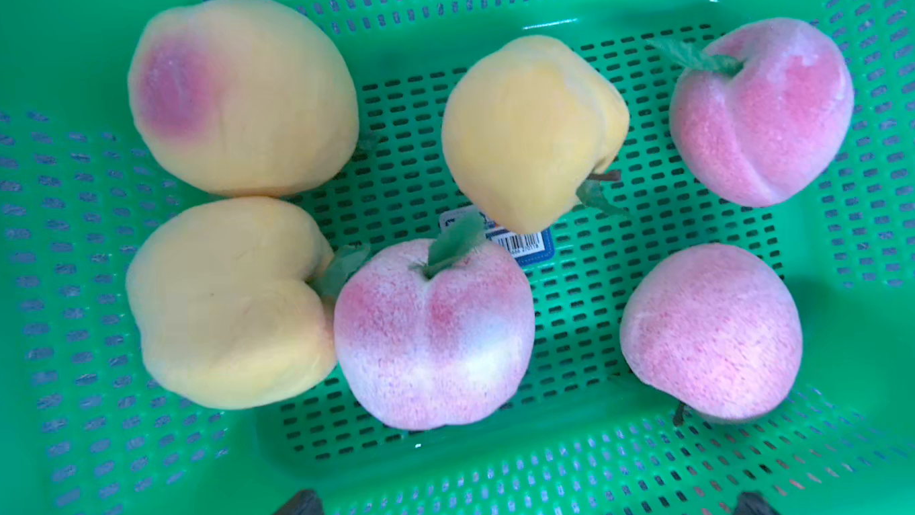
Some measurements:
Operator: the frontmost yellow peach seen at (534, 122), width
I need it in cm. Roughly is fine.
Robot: About 6 centimeters
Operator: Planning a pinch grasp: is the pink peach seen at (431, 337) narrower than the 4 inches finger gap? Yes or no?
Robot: Yes
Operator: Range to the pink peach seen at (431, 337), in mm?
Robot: About 156 millimeters
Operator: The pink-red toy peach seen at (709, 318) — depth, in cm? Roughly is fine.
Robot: About 17 centimeters
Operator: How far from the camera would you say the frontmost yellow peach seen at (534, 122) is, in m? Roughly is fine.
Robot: About 0.17 meters
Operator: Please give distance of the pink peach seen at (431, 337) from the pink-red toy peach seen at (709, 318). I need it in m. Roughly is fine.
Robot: About 0.10 meters
